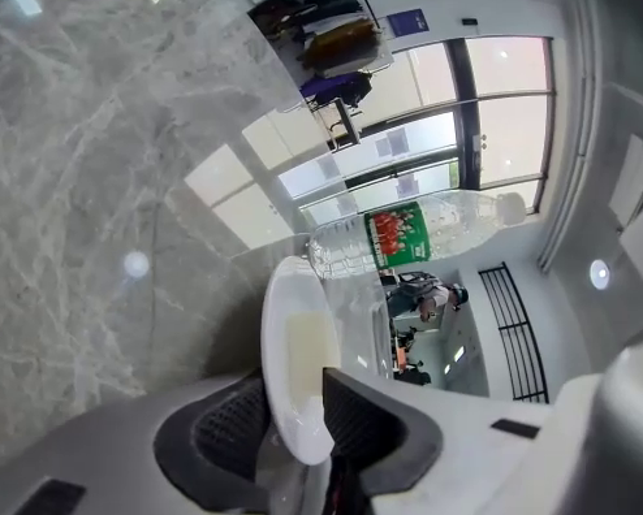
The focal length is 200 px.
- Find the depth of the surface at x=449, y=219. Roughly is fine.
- 182 mm
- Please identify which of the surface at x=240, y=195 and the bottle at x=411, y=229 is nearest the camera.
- The surface at x=240, y=195
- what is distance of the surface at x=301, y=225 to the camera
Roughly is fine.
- 237 mm
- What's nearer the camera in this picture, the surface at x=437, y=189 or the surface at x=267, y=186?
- The surface at x=267, y=186
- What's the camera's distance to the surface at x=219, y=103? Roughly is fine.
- 139 mm
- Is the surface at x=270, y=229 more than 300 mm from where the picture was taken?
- Nope
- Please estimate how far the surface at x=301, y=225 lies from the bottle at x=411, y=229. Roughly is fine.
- 124 mm
